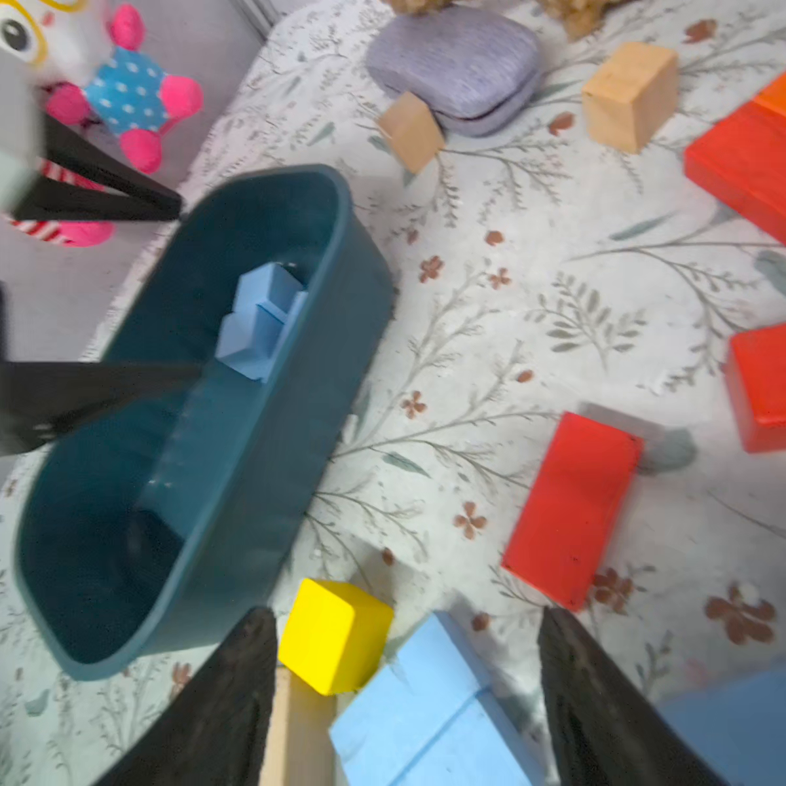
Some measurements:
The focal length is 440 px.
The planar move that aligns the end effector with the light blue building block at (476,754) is 2.1 cm right and 7.5 cm down.
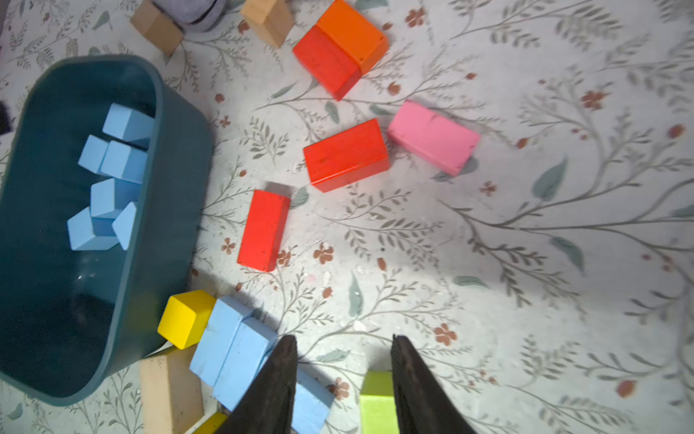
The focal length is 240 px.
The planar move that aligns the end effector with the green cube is 2.0 cm right and 7.8 cm down.
